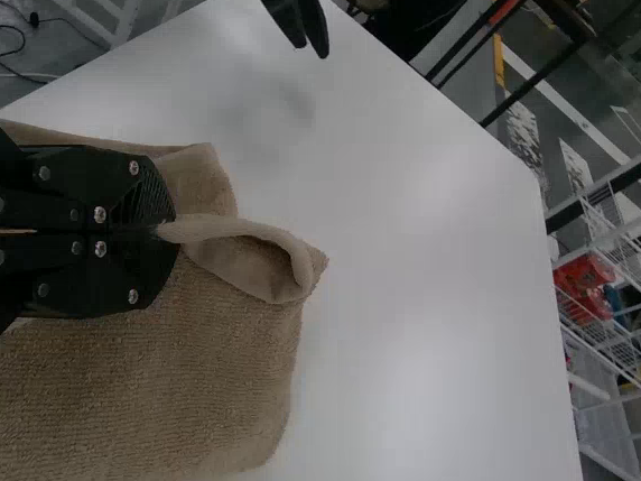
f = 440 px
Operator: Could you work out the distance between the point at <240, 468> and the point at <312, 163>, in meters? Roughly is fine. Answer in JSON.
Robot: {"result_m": 0.30}
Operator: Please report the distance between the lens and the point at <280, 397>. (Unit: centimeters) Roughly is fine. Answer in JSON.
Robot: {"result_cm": 29}
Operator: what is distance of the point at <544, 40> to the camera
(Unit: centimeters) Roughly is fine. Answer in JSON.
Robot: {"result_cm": 596}
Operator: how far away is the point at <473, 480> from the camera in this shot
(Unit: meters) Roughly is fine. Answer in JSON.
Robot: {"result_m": 0.36}
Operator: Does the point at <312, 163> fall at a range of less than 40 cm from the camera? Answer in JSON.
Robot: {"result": false}
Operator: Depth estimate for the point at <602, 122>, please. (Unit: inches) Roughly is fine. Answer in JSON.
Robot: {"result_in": 215}
